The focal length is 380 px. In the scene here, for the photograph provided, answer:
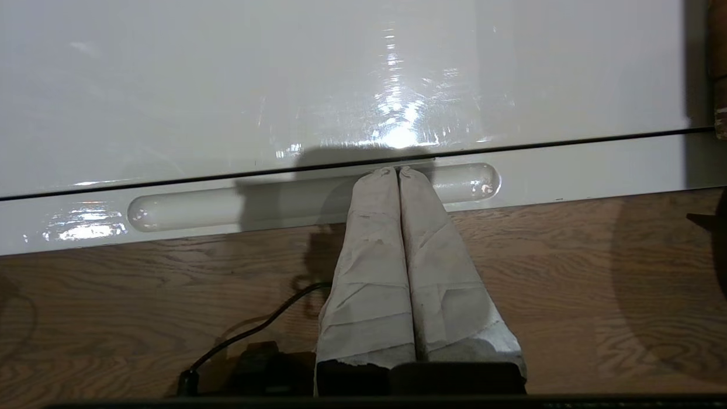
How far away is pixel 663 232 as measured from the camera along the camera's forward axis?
0.699m

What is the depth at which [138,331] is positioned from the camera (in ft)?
2.386

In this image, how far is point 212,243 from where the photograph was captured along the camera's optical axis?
71.0 centimetres

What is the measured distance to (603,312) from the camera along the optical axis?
0.714m

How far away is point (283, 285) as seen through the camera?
71.7 centimetres

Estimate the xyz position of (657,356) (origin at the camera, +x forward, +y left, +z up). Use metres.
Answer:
(0.720, -0.567, -0.293)

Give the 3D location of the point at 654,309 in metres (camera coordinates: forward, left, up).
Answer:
(0.712, -0.556, -0.200)

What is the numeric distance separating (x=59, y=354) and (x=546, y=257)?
0.960m

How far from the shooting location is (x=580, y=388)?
72.6 centimetres

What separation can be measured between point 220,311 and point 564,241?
66.6cm

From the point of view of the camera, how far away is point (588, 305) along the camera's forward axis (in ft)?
2.340

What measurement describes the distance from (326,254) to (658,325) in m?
0.650

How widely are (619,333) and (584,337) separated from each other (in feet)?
0.222

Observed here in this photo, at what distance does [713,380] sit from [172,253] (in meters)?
1.071

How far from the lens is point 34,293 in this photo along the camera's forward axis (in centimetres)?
72.5

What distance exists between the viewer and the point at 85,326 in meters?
0.728

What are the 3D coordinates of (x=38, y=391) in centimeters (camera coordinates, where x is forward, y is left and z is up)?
(73.8, 63.9, -36.8)

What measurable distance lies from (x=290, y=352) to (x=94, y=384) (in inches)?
15.59
